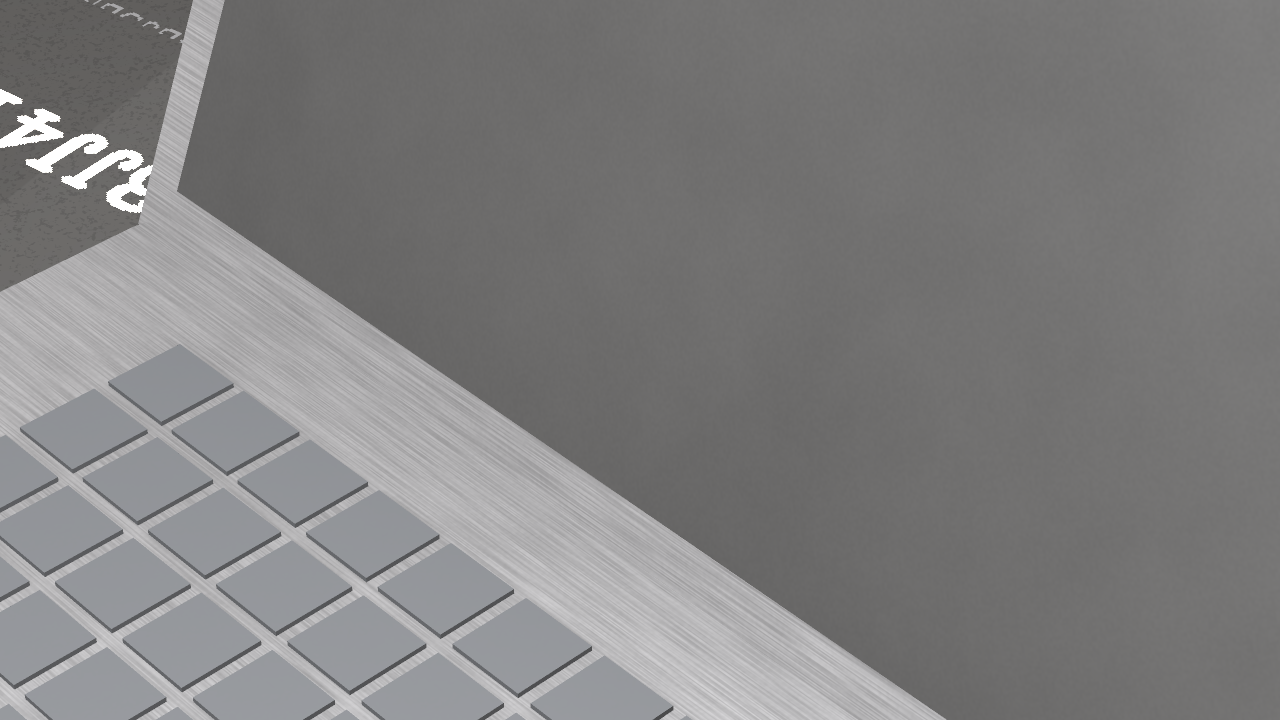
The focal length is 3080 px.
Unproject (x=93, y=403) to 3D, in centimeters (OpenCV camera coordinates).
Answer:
(-9.7, 0.8, 54.8)

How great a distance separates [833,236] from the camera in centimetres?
48.1

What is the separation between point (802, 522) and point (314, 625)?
0.08m

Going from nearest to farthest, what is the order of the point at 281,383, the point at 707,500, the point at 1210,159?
the point at 1210,159 → the point at 707,500 → the point at 281,383

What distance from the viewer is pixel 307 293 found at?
1.854 ft

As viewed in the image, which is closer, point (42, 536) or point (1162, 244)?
point (1162, 244)

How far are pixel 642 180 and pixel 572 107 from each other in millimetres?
20

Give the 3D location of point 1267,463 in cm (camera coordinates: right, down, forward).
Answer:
(8.8, 1.5, 43.2)

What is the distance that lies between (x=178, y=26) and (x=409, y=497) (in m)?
0.18

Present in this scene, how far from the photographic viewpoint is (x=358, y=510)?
52.5 centimetres

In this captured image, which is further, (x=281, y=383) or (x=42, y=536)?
(x=281, y=383)

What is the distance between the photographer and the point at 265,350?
1.844 feet

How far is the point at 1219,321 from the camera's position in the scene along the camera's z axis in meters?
0.43

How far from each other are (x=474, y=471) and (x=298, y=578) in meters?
0.04

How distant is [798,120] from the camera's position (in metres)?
0.48

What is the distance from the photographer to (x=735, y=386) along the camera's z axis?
0.50 meters

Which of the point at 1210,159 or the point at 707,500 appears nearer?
the point at 1210,159

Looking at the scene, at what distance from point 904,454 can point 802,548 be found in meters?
0.03

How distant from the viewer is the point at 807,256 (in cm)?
48.5

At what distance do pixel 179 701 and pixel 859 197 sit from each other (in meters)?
0.13

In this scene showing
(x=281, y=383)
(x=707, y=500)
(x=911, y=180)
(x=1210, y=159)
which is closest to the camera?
(x=1210, y=159)

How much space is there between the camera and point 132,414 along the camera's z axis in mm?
547

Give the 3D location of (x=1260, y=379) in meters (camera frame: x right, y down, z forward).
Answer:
(0.087, 0.003, 0.432)
